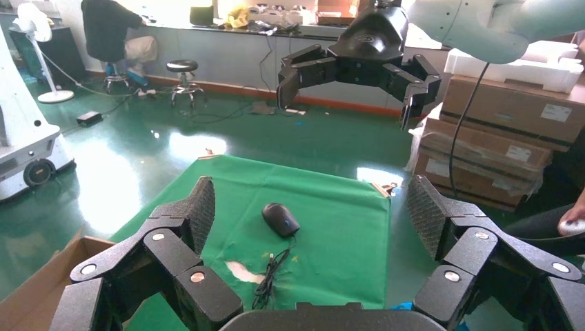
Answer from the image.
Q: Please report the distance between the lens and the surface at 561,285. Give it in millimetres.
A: 84 mm.
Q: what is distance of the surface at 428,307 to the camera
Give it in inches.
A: 3.0 in.
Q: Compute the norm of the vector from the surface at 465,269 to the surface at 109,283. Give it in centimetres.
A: 10.6 cm.
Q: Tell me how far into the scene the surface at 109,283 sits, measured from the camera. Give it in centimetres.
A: 9.0 cm.
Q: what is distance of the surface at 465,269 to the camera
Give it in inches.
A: 3.5 in.
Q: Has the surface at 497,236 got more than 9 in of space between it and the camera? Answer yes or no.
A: No.
